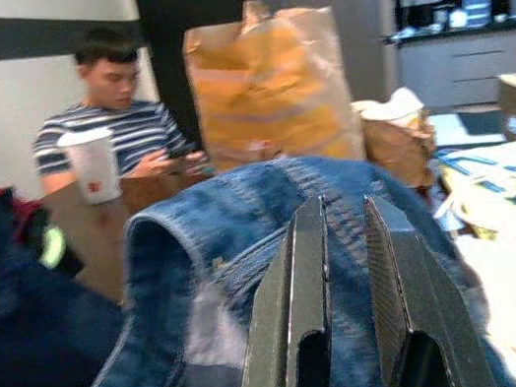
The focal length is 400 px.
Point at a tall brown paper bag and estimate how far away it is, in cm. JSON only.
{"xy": [265, 90], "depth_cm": 38.1}
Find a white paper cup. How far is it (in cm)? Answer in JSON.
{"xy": [94, 165], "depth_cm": 67.2}
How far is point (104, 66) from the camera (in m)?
1.255
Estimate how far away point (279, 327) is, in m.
0.067
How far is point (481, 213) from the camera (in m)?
0.399
